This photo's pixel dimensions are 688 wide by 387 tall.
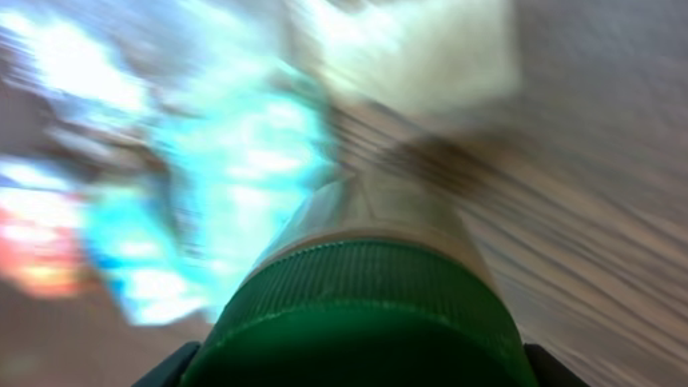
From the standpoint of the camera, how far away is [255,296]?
0.223 feet

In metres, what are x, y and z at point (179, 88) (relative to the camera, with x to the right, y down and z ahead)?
(-0.074, -0.047, 0.203)

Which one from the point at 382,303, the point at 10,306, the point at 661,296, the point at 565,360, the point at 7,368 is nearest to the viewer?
the point at 382,303

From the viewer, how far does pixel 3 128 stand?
0.905 feet

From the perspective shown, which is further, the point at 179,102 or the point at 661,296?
the point at 179,102

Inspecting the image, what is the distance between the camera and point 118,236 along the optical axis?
0.228 m

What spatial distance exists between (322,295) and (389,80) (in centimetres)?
12.7

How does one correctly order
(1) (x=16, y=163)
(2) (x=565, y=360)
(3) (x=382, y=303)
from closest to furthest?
1. (3) (x=382, y=303)
2. (2) (x=565, y=360)
3. (1) (x=16, y=163)

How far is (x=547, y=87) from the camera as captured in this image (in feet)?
0.542

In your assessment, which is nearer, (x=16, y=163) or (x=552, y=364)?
(x=552, y=364)

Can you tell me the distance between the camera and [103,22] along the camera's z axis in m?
0.189

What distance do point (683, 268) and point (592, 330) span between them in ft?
0.146

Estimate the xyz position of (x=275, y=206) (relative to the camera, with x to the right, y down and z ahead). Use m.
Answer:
(-0.030, 0.006, 0.195)

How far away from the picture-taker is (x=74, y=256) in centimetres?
25.7

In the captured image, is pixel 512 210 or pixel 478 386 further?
pixel 512 210

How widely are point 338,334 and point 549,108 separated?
0.473 feet

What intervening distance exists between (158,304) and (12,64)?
0.161 m

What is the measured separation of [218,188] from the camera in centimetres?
20.1

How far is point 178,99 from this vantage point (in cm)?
20.6

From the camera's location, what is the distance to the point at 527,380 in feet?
0.203

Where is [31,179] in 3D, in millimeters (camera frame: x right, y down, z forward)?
(-168, -7, 244)

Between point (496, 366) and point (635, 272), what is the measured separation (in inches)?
5.84

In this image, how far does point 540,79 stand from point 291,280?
0.465ft
